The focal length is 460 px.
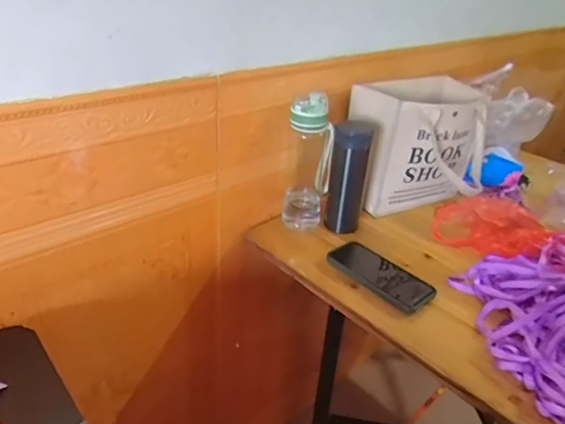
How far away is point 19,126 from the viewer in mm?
494

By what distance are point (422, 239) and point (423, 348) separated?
0.878 ft

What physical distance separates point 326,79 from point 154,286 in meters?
0.498

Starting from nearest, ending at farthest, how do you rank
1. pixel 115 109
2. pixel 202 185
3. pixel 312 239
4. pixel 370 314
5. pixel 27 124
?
pixel 27 124, pixel 115 109, pixel 370 314, pixel 202 185, pixel 312 239

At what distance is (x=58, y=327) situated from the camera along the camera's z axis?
0.633 meters

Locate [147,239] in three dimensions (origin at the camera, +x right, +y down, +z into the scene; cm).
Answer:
(-20.0, 4.1, 67.6)

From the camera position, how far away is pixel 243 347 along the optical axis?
0.982 metres

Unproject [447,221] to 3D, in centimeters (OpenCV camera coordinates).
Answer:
(31.7, 1.8, 87.4)

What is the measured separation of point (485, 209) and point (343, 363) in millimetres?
837

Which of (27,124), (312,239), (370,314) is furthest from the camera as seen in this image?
(312,239)

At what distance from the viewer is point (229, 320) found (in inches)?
35.48

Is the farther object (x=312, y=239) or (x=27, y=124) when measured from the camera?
(x=312, y=239)

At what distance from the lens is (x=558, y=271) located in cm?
65.1

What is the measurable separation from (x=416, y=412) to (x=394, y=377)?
12.0 centimetres

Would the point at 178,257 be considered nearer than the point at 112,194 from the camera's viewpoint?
No

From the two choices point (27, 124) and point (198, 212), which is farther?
point (198, 212)

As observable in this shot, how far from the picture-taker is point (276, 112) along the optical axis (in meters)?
0.752

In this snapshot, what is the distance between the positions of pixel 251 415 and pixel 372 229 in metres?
0.613

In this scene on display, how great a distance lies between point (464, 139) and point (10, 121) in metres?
0.731

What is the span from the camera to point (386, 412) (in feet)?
4.654

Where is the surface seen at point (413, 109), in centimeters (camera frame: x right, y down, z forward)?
(22.3, -17.5, 77.8)

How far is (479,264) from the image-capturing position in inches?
28.28

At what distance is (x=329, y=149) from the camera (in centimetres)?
77.1
